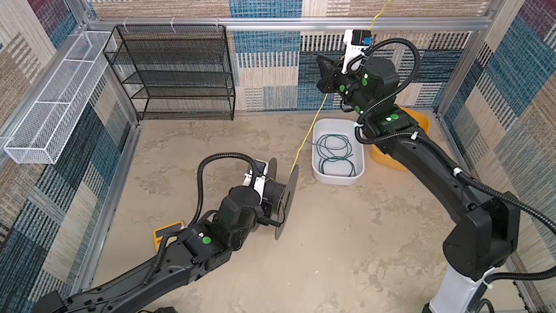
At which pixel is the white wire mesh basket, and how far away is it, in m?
(45, 133), 0.718 m
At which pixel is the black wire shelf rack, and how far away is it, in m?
(168, 72), 1.123 m
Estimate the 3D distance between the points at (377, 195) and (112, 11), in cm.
97.7
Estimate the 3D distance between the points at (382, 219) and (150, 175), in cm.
75.3
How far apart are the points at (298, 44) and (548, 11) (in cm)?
65.7
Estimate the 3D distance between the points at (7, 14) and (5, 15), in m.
0.009
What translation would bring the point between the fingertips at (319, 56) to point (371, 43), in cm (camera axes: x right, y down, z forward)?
8.9, 0.6, -12.3
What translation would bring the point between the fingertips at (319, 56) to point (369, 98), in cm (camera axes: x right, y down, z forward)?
8.0, 12.1, -14.4
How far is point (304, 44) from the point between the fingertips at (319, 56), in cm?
31.8
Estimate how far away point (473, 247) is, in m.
0.48
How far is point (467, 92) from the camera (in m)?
1.12
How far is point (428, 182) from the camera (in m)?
0.55
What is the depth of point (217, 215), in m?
0.58
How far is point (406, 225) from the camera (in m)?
0.94
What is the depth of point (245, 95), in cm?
121.6
